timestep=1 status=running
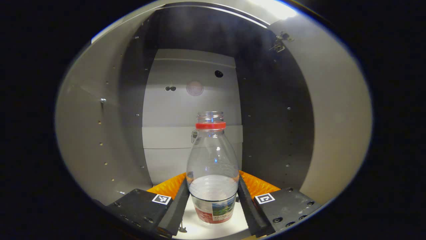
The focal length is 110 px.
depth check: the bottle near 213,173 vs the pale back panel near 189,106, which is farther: The pale back panel.
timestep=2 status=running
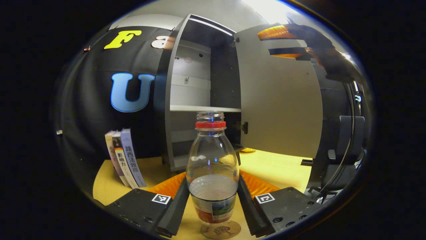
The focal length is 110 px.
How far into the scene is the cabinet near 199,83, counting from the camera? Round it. 65 cm.
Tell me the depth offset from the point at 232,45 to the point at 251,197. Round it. -43 cm.
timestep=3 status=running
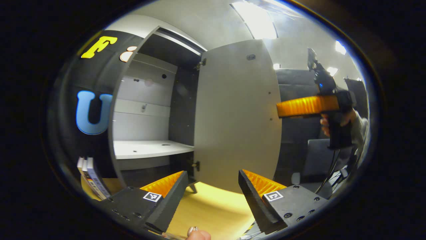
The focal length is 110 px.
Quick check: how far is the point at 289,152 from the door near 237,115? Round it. 117 cm.
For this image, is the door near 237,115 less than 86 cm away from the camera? Yep.
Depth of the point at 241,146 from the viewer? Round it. 35 cm.
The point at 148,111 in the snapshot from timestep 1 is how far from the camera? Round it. 30 cm.
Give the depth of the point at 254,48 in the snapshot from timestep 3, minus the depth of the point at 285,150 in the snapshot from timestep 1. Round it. 12 cm.
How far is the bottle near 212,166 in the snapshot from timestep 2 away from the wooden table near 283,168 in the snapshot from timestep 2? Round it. 56 cm.
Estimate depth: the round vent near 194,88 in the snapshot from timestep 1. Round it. 35 cm.
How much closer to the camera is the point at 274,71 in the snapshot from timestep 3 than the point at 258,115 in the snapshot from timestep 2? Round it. 14 cm.
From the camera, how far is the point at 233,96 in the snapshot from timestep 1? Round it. 40 cm.
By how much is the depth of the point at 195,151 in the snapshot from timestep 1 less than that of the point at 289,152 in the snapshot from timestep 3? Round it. 91 cm.
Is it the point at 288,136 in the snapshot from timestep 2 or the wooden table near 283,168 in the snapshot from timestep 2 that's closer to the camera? The point at 288,136 in the snapshot from timestep 2.
